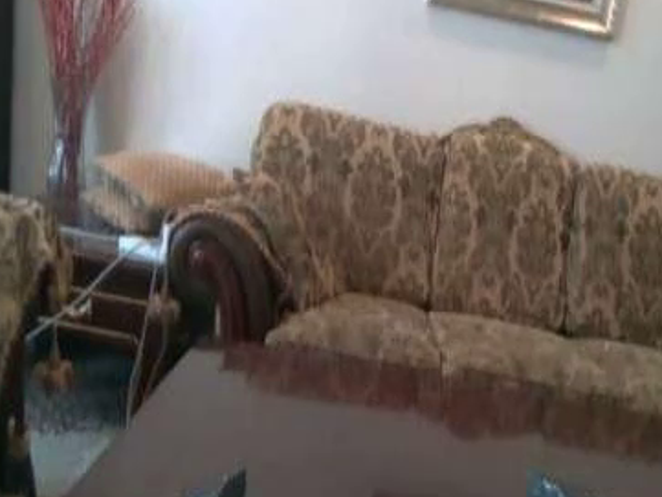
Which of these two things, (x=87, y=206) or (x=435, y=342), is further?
(x=87, y=206)

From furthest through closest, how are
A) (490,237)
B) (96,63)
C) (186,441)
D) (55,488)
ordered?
(96,63) > (490,237) > (55,488) > (186,441)

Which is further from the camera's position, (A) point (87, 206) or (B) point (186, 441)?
(A) point (87, 206)

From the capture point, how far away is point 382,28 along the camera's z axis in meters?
2.660

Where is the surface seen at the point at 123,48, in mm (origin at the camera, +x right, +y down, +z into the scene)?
(-925, -669, 2742)

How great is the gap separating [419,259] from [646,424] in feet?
3.681

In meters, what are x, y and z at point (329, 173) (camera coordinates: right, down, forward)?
(-0.007, -0.225, 2.396)

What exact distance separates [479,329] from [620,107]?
1.140 meters

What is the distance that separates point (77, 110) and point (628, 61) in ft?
7.808

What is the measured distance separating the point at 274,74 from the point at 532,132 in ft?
3.788

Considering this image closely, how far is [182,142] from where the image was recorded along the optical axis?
2.752 m

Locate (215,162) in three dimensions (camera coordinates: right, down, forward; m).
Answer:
(-0.523, -0.293, 2.751)

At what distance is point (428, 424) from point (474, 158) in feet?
4.639

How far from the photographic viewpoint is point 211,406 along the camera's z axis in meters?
1.083

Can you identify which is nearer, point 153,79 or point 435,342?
point 435,342

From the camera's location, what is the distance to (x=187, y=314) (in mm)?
1913

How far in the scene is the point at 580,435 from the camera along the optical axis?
4.011 feet

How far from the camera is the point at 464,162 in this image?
241.3 cm

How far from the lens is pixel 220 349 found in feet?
4.487

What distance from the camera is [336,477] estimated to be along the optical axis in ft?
2.980

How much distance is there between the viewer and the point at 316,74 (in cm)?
269.4

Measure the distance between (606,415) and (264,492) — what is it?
898mm

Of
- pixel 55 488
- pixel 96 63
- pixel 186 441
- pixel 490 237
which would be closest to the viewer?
pixel 186 441
